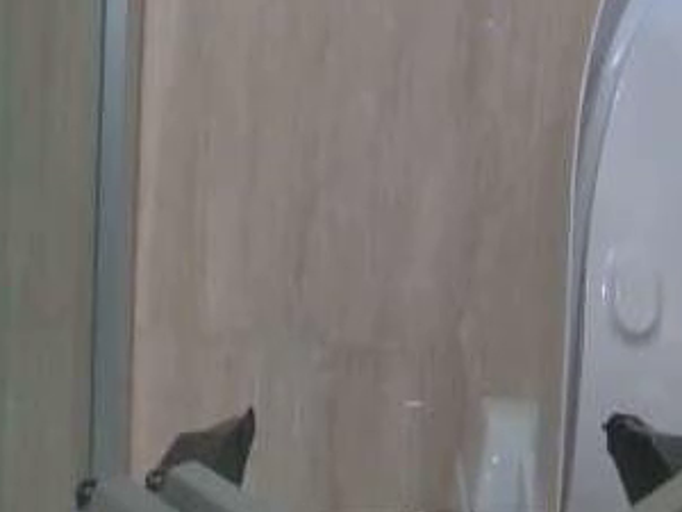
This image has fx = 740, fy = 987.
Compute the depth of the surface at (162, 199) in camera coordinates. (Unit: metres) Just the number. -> 0.767
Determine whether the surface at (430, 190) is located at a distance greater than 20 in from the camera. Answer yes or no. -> Yes.
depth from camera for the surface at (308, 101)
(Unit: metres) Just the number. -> 0.759
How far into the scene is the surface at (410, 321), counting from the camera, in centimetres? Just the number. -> 76.4
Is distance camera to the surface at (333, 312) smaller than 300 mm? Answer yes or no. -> No.
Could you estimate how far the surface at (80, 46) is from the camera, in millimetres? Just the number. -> 725
